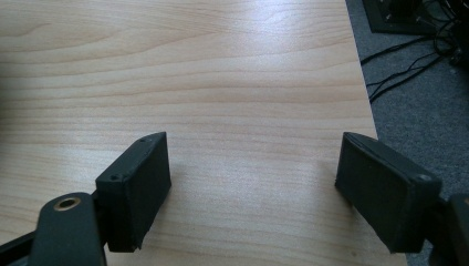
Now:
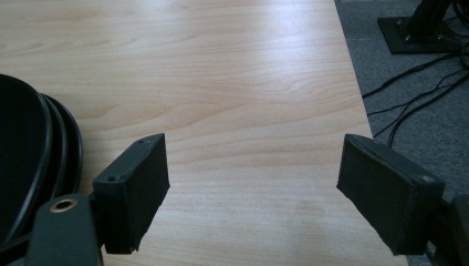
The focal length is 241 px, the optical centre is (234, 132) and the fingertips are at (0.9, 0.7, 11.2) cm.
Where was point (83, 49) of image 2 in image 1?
out of view
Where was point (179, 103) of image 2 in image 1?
[131, 26]
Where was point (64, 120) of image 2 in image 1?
out of view
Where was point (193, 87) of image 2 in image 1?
[150, 9]
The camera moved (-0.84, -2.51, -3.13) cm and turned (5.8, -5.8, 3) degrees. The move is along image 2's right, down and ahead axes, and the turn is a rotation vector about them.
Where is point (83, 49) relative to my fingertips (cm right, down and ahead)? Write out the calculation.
Same point in image 1: out of view, so can't triangulate
Estimated depth ≈ 26.3 cm
Right of the camera ≈ -16.6 cm
Down from the camera ≈ -9.2 cm
Offset = (right, down, depth) − fingertips = (-16.6, -9.2, 26.3) − (0.9, 0.7, 11.2) = (-17.5, -9.9, 15.1) cm
Between the fingers? no
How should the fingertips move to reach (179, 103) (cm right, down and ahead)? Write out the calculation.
Same point in image 1: (131, 26)
Lens distortion: small
With the camera's turn undone = (131, 26) rotated by (-5.8, 5.8, -3) degrees = (158, 62)
Parallax in y = 62 − 103 = -41 px
Pixels from centre = 62 − 132 = -70 px
Depth = (focal length × move down − pixels from centre × move ahead) ÷ parallax = (241 × (-2.51) − (-70) × (-3.13)) ÷ (-41) = (-604.91 − 219.1) ÷ (-41) = -824.01 ÷ (-41) = 20.1 cm
Right of the camera = (x − centre x) × depth ÷ focal length = (179 − 234) × 20.1 ÷ 241 = -4.6 cm
Down from the camera = (y − centre y) × depth ÷ focal length = (103 − 132) × 20.1 ÷ 241 = -2.4 cm
Offset = (right, down, depth) − fingertips = (-4.6, -2.4, 20.1) − (0.9, 0.7, 11.2) = (-5.5, -3.1, 8.9) cm
Between the fingers? no
